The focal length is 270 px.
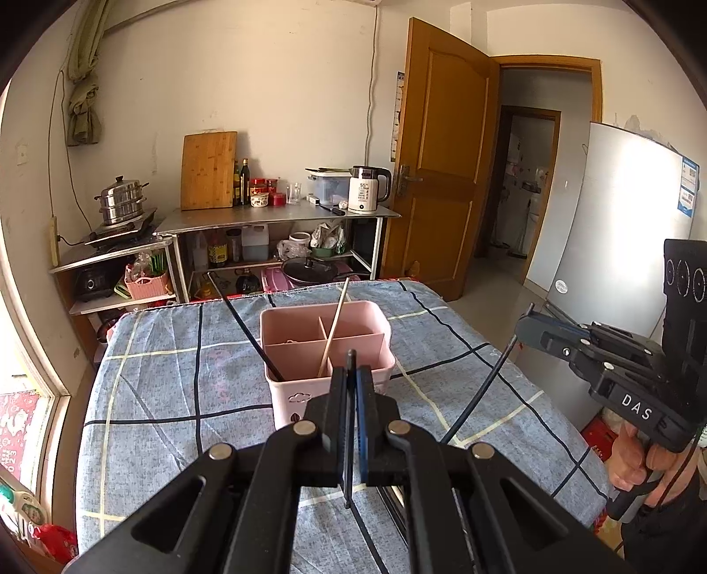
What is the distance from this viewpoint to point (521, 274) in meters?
2.625

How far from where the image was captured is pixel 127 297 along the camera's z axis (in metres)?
0.980

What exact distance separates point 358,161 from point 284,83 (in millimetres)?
701

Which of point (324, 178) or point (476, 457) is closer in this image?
point (476, 457)

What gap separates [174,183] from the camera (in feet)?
3.902

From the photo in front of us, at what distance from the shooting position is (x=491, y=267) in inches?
113.93

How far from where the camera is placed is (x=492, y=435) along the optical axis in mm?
328

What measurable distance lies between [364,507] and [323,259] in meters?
1.455

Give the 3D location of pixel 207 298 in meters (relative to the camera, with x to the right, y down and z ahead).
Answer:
(-0.772, -0.027, 1.333)

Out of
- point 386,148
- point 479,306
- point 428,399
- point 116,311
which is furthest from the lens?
point 479,306

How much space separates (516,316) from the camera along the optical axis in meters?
2.002

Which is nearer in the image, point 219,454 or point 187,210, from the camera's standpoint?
point 219,454

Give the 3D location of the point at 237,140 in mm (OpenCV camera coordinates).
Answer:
(-622, -912, 1225)

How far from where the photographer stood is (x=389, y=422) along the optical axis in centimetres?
8.3

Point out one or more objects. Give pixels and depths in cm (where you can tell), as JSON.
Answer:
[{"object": "pink utensil caddy", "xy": [300, 356], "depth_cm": 30.9}, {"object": "tablecloth", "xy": [176, 389], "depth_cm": 34.3}, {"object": "pale wooden chopstick", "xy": [334, 327], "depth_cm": 31.5}, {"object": "thin black chopstick", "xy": [350, 433]}]

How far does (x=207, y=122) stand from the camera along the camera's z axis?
3.603ft

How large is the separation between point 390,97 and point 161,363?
1.872 m

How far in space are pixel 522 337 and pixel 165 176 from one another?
1.685 m
